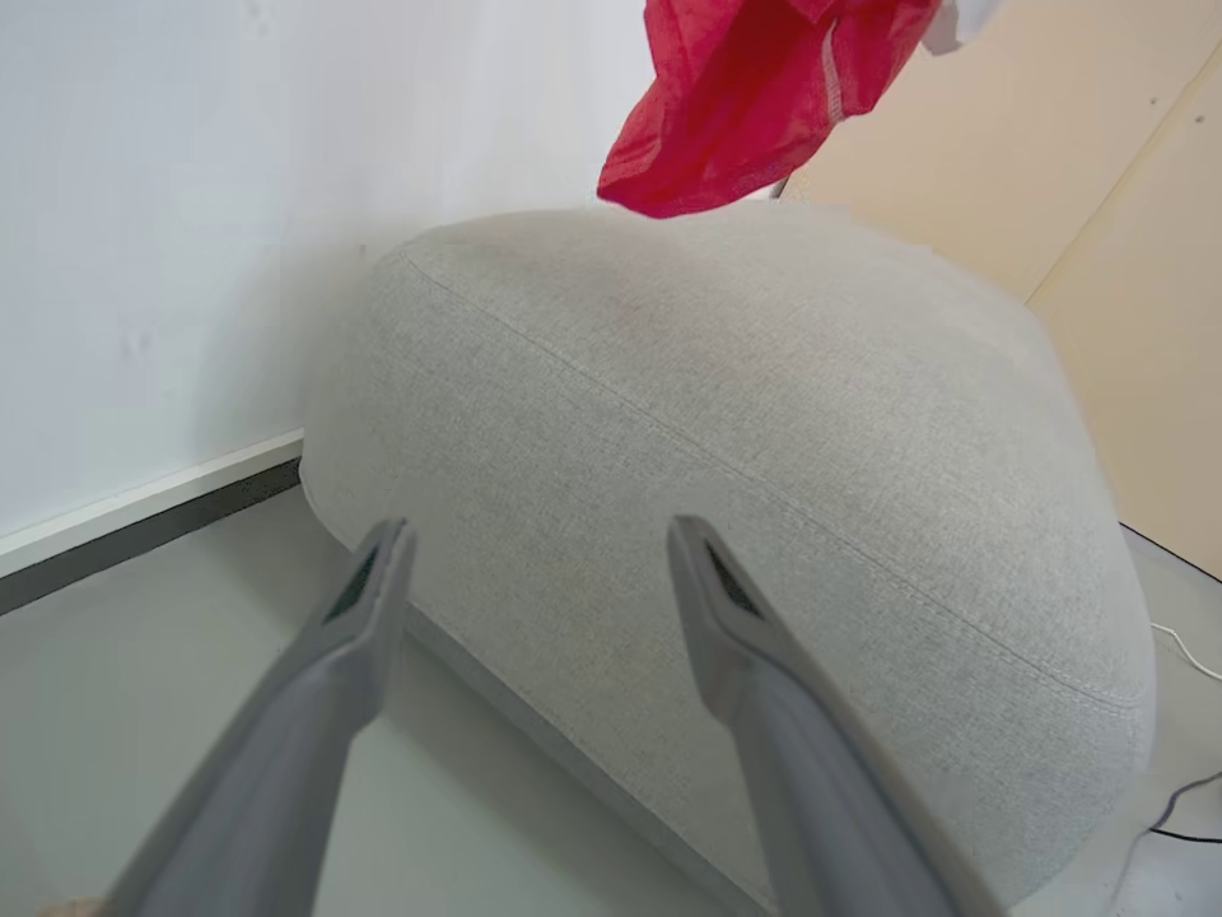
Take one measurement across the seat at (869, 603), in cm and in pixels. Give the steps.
True span ≈ 50.3 cm
Opposite edges: (438, 228), (1110, 813)
Span in pixels = √((1110 - 438)² + (813 - 228)²) = 891 px
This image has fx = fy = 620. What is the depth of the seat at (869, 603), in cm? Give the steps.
Distance = focal length · true span / span in pixels = 620 · 50.3 / 891 = 35.0 cm
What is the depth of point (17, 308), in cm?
36.2
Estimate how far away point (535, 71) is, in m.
0.603
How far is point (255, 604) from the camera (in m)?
0.545
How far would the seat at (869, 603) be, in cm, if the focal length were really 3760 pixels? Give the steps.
Distance = focal length · true span / span in pixels = 3760 · 50.3 / 891 = 212.3 cm
